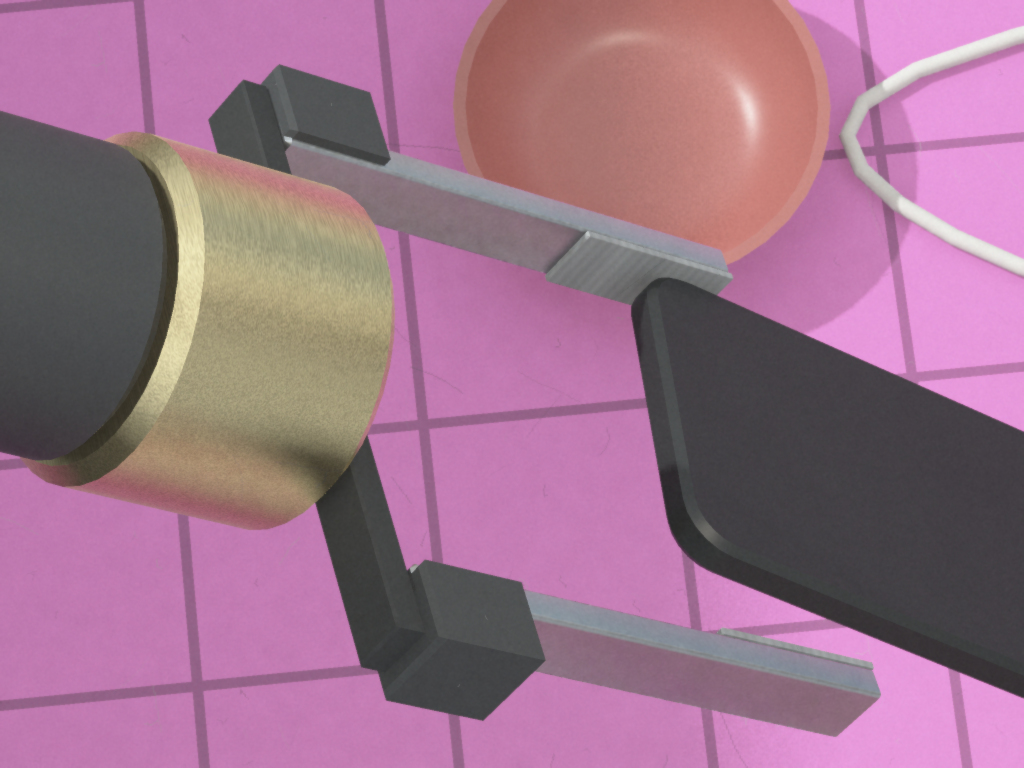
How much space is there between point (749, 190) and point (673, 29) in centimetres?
4.6

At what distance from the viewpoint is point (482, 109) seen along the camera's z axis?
109.1cm

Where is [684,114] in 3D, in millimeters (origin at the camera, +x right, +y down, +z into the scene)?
(42, -66, 1103)

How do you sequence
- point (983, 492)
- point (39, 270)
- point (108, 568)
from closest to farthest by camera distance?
1. point (39, 270)
2. point (983, 492)
3. point (108, 568)

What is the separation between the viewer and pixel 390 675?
73.9 cm

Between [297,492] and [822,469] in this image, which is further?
[822,469]

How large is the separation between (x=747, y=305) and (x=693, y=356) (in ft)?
0.841

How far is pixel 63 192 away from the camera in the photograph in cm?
71.2

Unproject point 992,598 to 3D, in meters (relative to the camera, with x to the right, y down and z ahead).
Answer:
(0.090, 0.040, 0.847)

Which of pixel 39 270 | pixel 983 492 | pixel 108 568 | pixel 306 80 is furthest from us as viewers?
pixel 108 568

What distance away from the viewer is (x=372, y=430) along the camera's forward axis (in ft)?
3.544

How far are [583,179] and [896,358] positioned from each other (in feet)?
0.287

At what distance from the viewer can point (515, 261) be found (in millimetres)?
839

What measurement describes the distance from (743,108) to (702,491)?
30.5 centimetres

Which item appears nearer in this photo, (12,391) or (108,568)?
(12,391)

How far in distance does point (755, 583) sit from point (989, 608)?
5.6 centimetres

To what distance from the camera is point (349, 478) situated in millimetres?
749

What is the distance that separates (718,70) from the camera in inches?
43.55

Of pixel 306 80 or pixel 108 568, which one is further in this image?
pixel 108 568

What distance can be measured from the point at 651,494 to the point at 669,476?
262 millimetres

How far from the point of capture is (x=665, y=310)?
841mm

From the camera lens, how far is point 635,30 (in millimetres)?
1109

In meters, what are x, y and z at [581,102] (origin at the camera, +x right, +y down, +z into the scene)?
(0.017, -0.069, 1.104)
